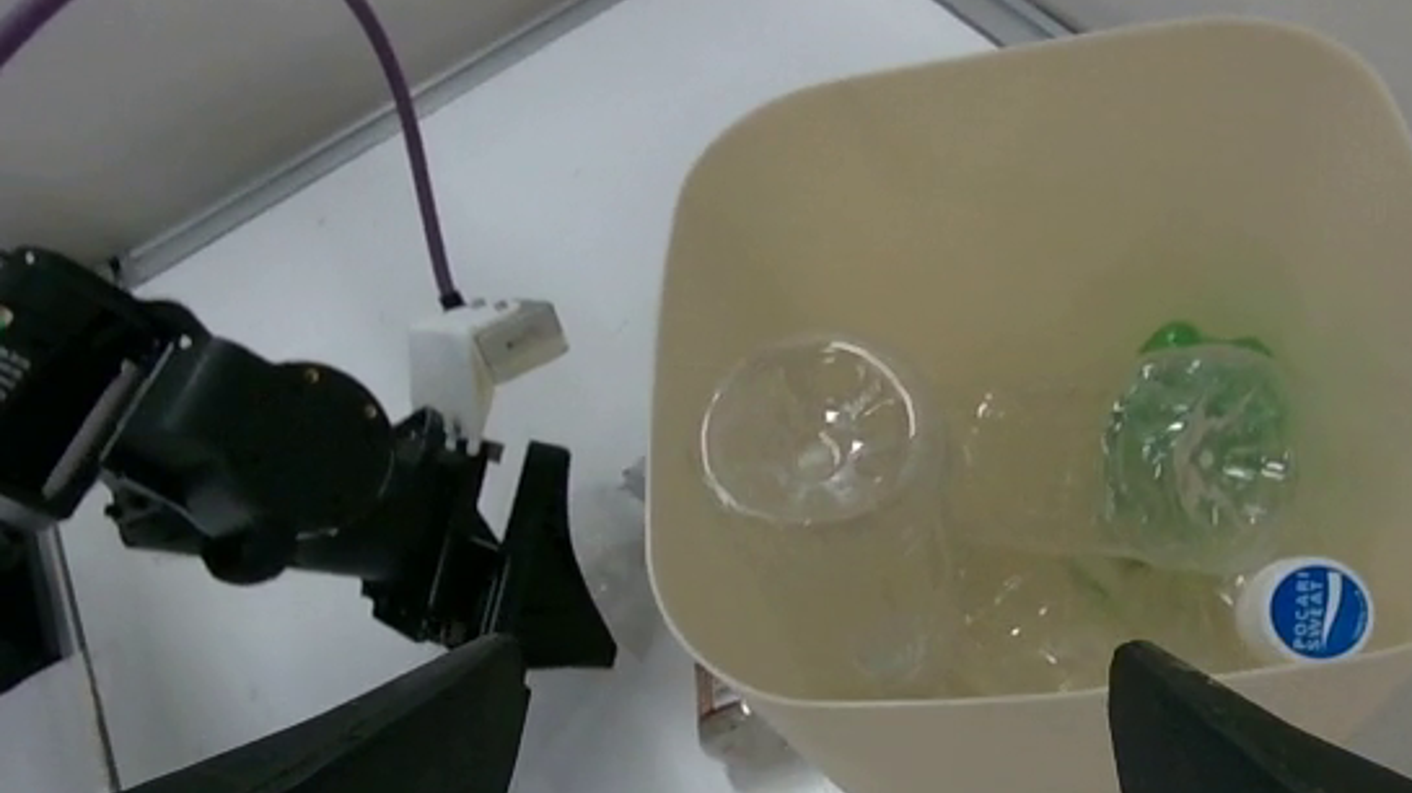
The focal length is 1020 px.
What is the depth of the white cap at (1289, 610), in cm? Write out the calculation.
True size ≈ 3.3 cm
Edges: (1237, 610), (1371, 610)
Size in the image = 1371 - 1237 = 134 px
Depth = focal length · true size / size in the image = 1020 · 3.3 / 134 = 25.1 cm
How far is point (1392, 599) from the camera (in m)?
0.269
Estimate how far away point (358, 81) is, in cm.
82.6
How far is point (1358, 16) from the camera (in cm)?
50.3
